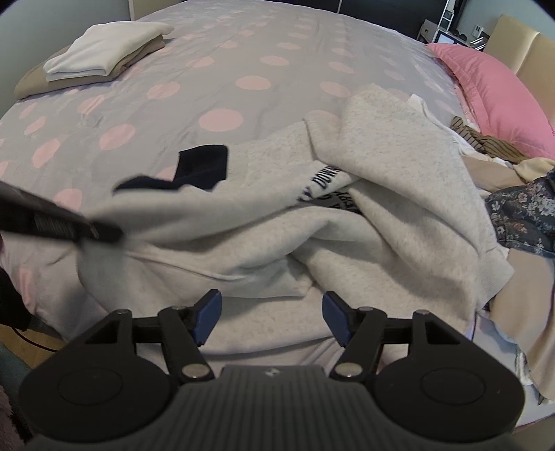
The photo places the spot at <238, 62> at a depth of 518 mm.
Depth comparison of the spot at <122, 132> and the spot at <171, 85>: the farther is the spot at <171, 85>.
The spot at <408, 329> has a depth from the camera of 82 mm.
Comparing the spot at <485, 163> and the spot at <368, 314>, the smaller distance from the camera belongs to the spot at <368, 314>.
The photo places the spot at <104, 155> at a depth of 337 mm.
